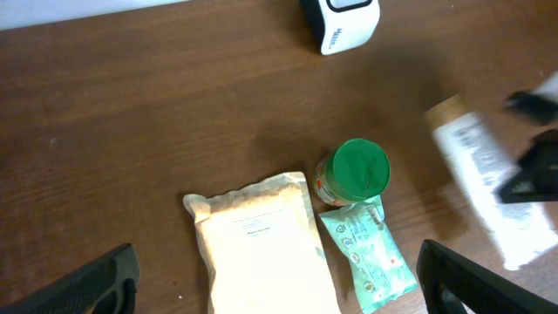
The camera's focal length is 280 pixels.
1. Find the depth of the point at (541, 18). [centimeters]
52.9 centimeters.
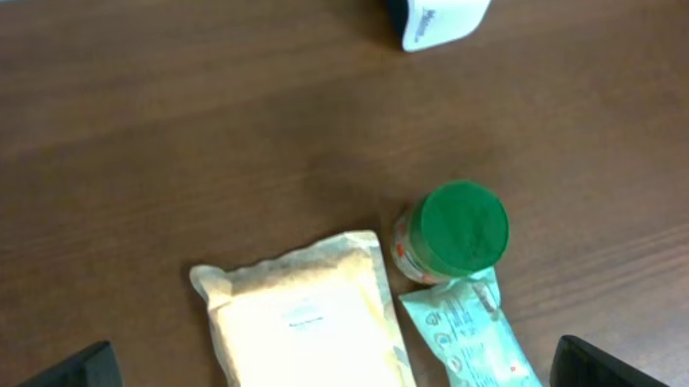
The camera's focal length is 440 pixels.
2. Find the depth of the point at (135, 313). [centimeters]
32.5 centimeters.
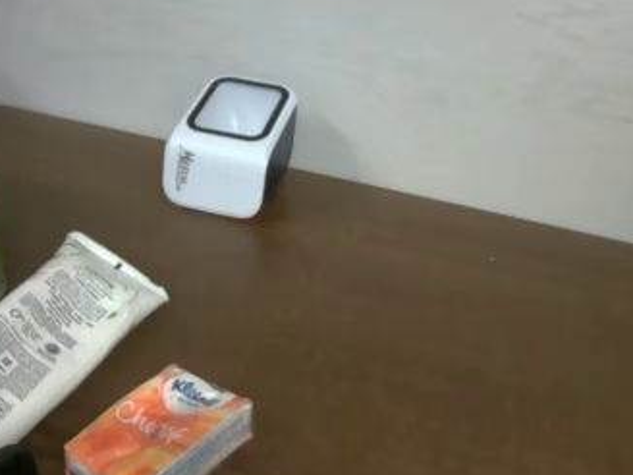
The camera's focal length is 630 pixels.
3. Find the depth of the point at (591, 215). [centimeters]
58.4 centimeters.
